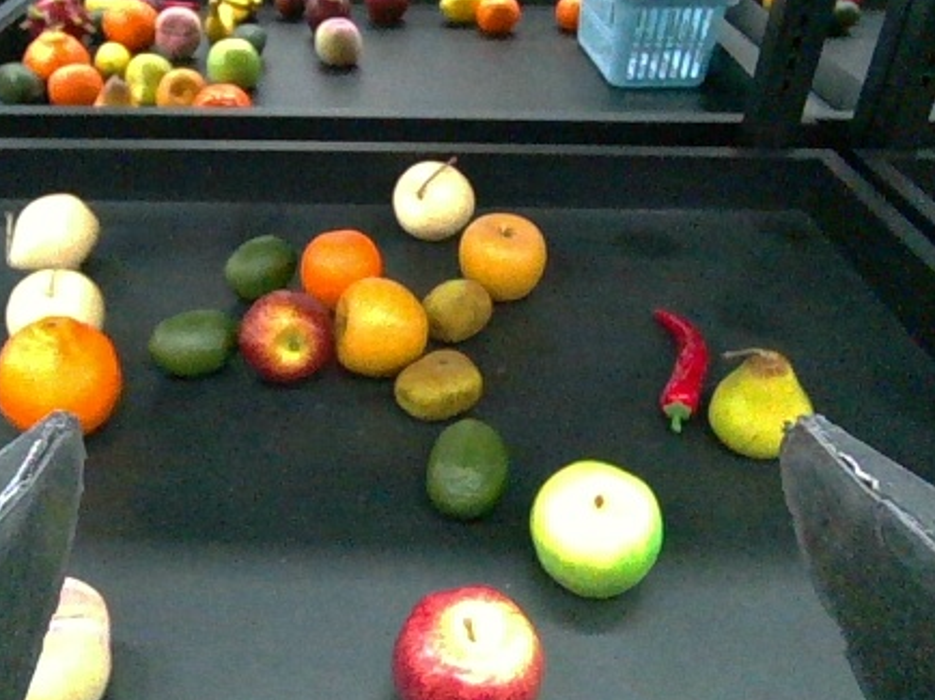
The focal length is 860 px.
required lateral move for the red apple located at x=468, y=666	right
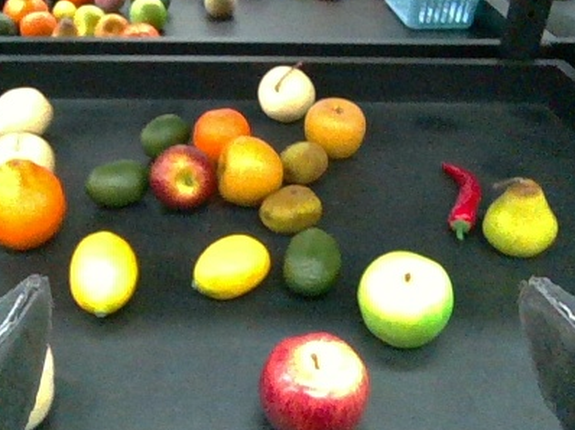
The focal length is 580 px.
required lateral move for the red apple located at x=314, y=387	right
